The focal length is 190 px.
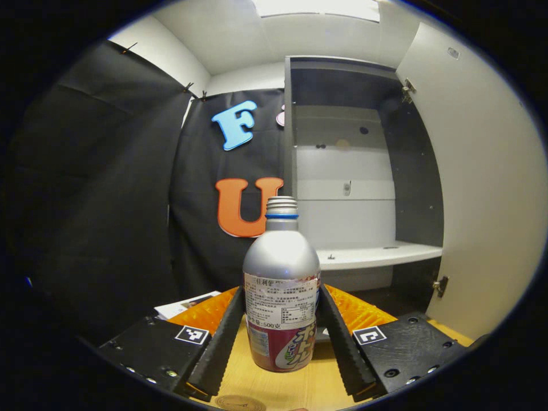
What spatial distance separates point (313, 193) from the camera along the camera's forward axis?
575mm

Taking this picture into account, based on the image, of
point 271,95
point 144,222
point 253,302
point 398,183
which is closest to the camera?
point 253,302

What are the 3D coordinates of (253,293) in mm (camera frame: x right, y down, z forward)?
(-14, 66, 108)

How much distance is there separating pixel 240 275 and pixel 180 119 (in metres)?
0.980

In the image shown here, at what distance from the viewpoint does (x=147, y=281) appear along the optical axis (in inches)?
23.90

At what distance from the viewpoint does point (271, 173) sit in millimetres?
808

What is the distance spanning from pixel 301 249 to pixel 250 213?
66.2 cm

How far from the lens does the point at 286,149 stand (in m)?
0.327

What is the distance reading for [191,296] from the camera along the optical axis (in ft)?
2.442

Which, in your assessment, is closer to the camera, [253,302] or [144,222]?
[253,302]

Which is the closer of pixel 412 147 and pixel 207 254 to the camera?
pixel 412 147

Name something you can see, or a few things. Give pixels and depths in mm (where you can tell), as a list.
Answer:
- light wooden tabletop (289, 389)
- red-and-white printed label (281, 297): 100 mm
- white shelf (378, 256): 301 mm
- small printed card (186, 305)
- grey cabinet (348, 170): 571 mm
- round brownish coaster (240, 403)

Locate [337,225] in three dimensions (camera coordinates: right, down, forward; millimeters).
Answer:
(201, 74, 555)

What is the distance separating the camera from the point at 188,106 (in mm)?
899

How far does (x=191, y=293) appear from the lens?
74.7 centimetres

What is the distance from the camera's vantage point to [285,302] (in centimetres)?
9.9

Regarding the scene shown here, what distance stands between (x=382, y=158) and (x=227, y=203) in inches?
26.33

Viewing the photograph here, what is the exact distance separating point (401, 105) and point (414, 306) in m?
0.671
